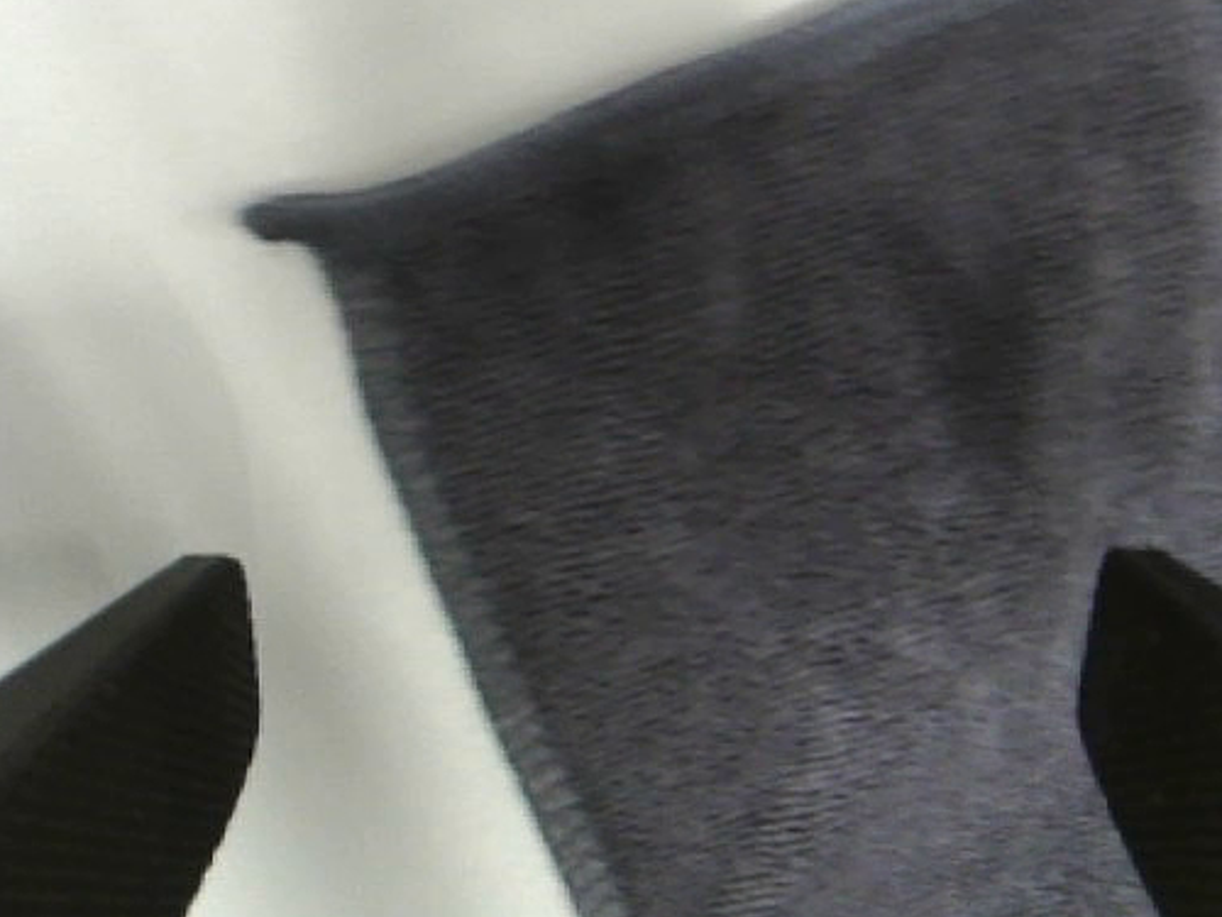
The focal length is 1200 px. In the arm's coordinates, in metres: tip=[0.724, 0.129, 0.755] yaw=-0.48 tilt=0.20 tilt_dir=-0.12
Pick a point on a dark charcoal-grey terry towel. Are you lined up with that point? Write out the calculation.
Dark charcoal-grey terry towel: at (783, 375)
Spot straight below the gripper: (631, 533)
Offset right in the image ~ 0.018 m
Offset up in the image ~ 0.018 m
Image right, in the arm's axes = (cos(yaw), sin(yaw)) = (cos(-0.48), sin(-0.48)) = (0.887, -0.462)
Image up, in the arm's axes = (-sin(yaw), cos(yaw)) = (0.462, 0.887)
Move = offset right * image right + offset up * image up = 0.018 * (0.887, -0.462) + 0.018 * (0.462, 0.887) = (0.024, 0.008) m
New position = tip + move = (0.724, 0.129) + (0.024, 0.008) = (0.748, 0.137) m
Length of the move = sqrt(0.024**2 + 0.008**2) = 0.025 m
Lined up (within 0.02 m)? 0.025 >= 0.02, so no
